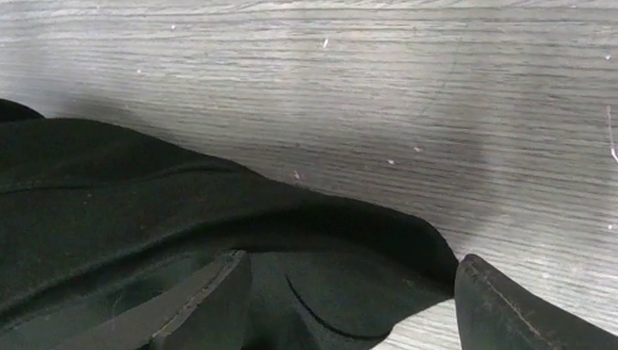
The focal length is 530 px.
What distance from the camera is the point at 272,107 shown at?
22.5cm

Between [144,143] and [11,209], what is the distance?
0.197 ft

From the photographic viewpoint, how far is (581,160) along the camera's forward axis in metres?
0.161

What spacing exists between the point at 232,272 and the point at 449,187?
0.092 meters

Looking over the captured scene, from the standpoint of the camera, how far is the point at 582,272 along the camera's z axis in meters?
0.168

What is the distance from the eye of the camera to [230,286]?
12.9cm

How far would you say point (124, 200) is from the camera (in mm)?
213

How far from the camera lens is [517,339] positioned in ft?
0.285

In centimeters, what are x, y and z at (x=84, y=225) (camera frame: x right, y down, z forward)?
(-8.4, 1.9, 20.9)

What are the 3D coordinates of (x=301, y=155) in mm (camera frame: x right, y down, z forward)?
(-2, -8, 222)

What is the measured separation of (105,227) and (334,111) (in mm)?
97

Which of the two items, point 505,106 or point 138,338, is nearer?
point 138,338

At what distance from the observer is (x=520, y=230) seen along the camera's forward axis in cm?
17.7

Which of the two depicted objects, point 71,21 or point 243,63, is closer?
point 243,63

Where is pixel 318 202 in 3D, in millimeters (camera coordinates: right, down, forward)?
(4, 10, 191)

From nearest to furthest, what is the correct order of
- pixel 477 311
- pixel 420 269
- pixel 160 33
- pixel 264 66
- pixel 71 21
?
pixel 477 311 < pixel 420 269 < pixel 264 66 < pixel 160 33 < pixel 71 21

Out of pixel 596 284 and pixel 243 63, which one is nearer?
pixel 596 284

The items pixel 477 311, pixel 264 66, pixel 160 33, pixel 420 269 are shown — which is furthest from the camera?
pixel 160 33

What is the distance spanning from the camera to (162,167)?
24.1cm

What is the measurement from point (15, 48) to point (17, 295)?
176 mm

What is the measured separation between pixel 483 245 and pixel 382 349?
6.8 centimetres

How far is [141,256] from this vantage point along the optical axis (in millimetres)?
196

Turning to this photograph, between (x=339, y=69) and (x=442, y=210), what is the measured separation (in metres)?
0.066
